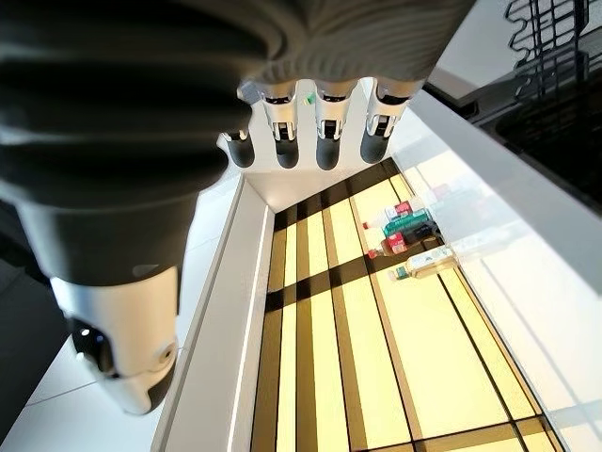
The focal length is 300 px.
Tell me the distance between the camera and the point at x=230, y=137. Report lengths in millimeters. 168
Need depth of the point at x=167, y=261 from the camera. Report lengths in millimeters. 72
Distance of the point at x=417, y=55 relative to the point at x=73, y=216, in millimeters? 87
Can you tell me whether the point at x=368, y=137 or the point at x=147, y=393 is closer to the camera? point at x=147, y=393
